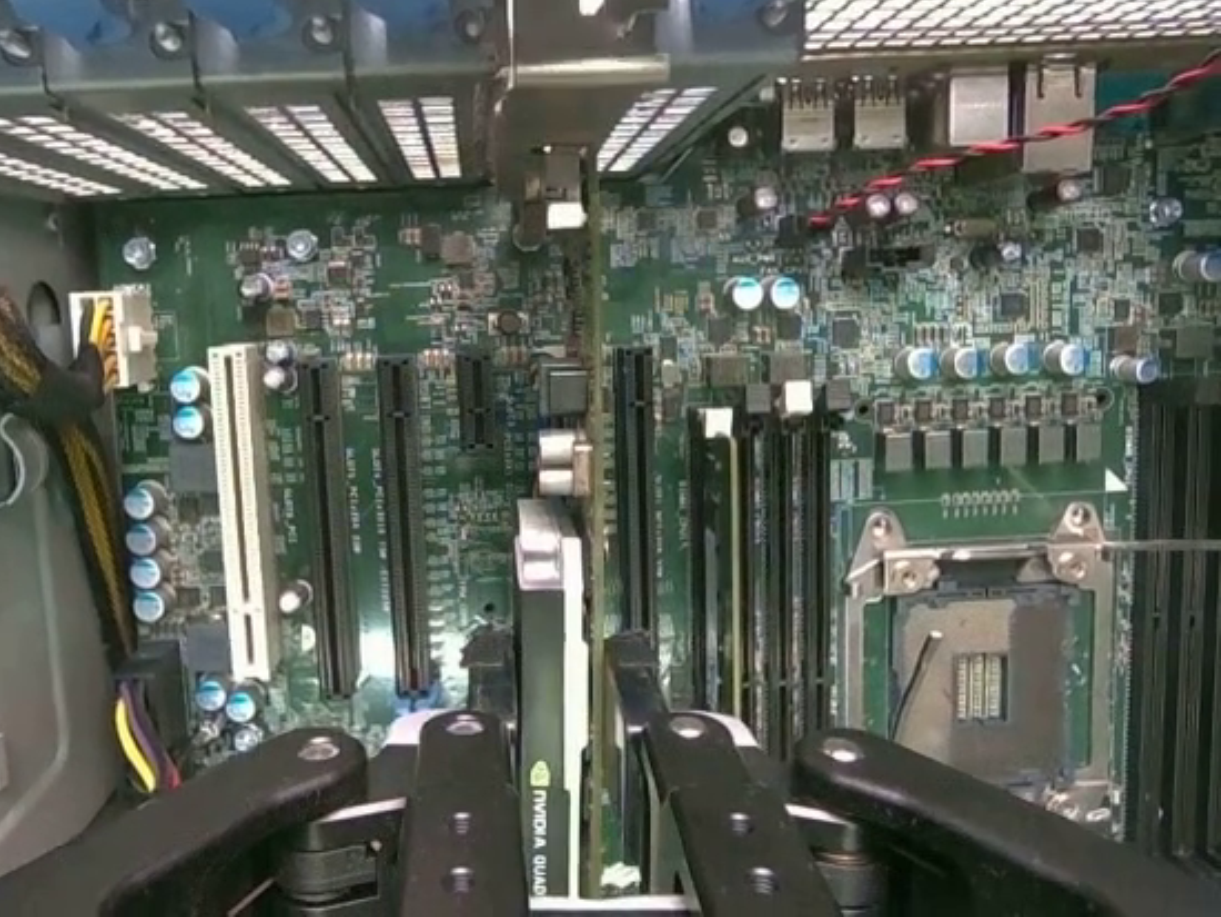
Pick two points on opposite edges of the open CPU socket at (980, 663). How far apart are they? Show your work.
True size ≈ 7.7 cm
Endpoints: (847, 665), (1114, 661)
Apparent size = √((1114 − 847)² + (665 − 661)²) = 267 px
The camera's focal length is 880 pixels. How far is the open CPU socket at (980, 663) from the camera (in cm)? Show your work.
Distance from the camera = focal length × true size / apparent size = 880 × 7.7 / 267 = 25.4 cm
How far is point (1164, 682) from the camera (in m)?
0.245
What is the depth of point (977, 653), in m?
0.243
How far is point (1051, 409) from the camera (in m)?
0.238
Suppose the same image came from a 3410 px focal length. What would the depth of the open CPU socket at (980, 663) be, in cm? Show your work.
Distance from the camera = focal length × true size / apparent size = 3410 × 7.7 / 267 = 98.3 cm
